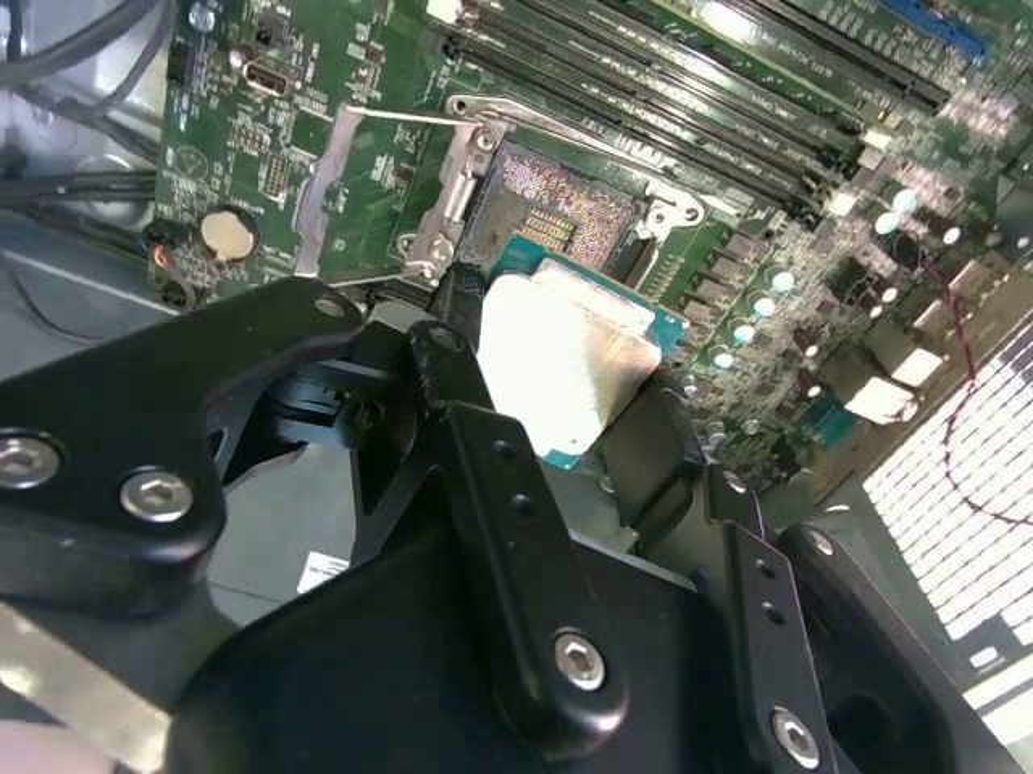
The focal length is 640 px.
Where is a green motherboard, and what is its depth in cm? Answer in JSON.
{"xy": [765, 165], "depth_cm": 22.8}
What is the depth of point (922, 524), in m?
0.236
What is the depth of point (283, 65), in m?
0.213
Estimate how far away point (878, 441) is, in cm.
26.8
